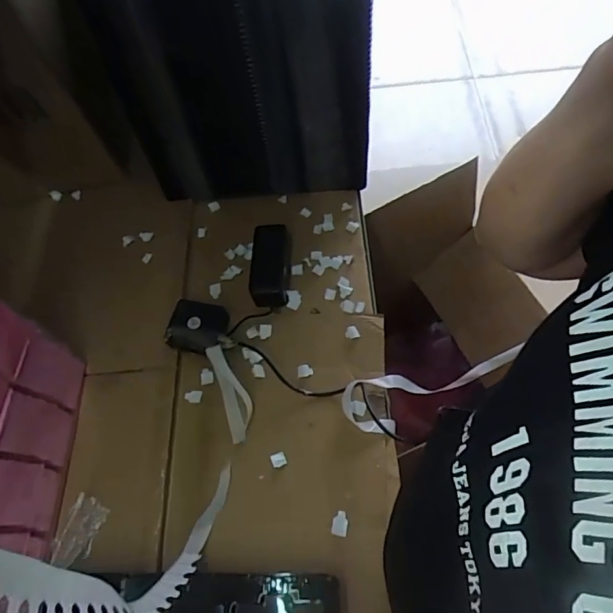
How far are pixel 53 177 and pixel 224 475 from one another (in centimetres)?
61.1

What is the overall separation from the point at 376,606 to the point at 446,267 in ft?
2.430

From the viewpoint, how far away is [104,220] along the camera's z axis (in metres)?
0.853

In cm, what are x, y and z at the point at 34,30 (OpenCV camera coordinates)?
(-37.1, -37.6, 64.4)

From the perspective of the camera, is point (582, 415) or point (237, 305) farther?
point (237, 305)

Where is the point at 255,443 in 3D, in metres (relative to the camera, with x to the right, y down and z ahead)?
(-0.069, 0.186, 0.640)

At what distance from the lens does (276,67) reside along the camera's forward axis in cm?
73.0

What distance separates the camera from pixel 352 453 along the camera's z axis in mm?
629

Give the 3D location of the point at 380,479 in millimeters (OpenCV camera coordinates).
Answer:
(96, 224, 610)

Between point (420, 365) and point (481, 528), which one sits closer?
point (481, 528)

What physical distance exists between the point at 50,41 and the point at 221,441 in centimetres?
59.7

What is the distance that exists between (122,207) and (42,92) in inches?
7.90

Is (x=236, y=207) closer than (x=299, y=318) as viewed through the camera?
No

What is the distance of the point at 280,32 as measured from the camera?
66.7cm

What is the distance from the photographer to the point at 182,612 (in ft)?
1.663

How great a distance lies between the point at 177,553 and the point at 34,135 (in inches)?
26.71

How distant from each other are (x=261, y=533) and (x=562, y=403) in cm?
46.5

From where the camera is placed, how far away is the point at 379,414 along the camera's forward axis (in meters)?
0.649

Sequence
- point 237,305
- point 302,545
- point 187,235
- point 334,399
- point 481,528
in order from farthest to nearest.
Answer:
1. point 187,235
2. point 237,305
3. point 334,399
4. point 302,545
5. point 481,528

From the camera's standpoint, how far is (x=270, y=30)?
2.167ft

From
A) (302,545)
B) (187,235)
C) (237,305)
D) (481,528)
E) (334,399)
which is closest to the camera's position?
(481,528)

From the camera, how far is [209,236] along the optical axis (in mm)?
838

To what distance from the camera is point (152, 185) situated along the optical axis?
0.838 meters
